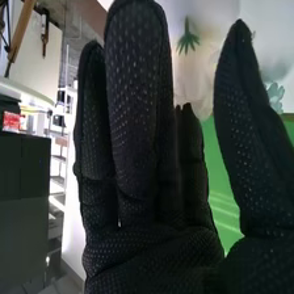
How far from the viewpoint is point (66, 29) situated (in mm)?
1867

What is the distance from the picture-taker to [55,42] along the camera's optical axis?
1.827 m

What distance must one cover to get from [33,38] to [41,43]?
0.078 meters

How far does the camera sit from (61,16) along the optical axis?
1.734 m

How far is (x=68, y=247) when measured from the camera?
10.192 ft

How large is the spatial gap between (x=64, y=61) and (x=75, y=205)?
1.635 meters

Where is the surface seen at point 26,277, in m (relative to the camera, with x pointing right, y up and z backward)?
(-0.528, -0.321, -0.639)

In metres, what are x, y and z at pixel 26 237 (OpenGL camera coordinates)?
(-0.521, -0.219, -0.630)

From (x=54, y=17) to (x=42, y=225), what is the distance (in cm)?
163.4

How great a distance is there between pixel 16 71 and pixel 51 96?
0.371 m

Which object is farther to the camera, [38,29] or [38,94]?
[38,29]

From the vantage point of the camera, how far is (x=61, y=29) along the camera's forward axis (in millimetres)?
1871

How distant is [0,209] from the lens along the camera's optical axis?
0.562m

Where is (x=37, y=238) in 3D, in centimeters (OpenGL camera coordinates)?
(-49.9, -23.3, -66.0)

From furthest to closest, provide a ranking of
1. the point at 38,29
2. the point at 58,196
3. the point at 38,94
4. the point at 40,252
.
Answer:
the point at 58,196 > the point at 38,29 > the point at 40,252 > the point at 38,94

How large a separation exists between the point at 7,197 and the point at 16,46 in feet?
1.280

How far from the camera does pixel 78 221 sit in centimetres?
300.2

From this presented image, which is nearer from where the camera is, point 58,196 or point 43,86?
point 43,86

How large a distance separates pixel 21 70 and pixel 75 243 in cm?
214.9

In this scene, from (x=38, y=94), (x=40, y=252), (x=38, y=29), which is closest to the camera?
(x=38, y=94)

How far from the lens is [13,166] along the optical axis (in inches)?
23.06

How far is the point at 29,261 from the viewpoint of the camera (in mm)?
642
